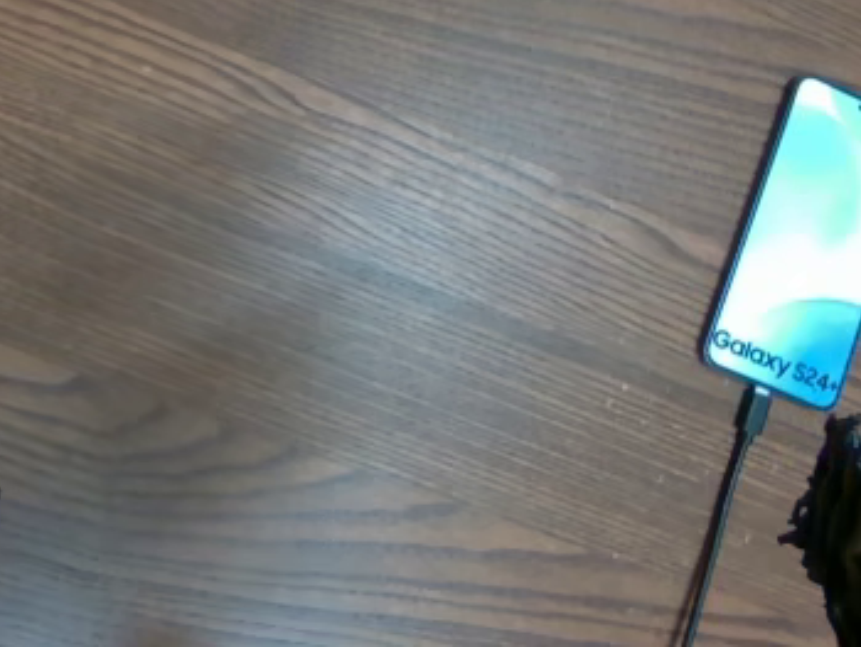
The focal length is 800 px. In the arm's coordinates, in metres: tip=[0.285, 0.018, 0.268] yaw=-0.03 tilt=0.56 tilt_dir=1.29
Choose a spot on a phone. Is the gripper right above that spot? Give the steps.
Phone: pixel (835, 175)
Spot straight below the gripper: (277, 330)
Gap right in the picture ≈ 0.278 m
Gap up in the picture ≈ 0.078 m
Picture right, in the arm's axes = (cos(yaw), sin(yaw)) = (cos(-0.03), sin(-0.03)) = (1.000, -0.030)
Picture up, in the arm's axes = (-sin(yaw), cos(yaw)) = (0.030, 1.000)
Move = gap right · picture right + gap up · picture up = 0.278 · (1.000, -0.030) + 0.078 · (0.030, 1.000) = (0.280, 0.070) m
Target = tip + move = (0.285, 0.018) + (0.280, 0.070) = (0.565, 0.088) m
Length of the move = √(0.280² + 0.070²) = 0.289 m
Lined up (within 0.02 m)? 0.289 ≥ 0.02, so no
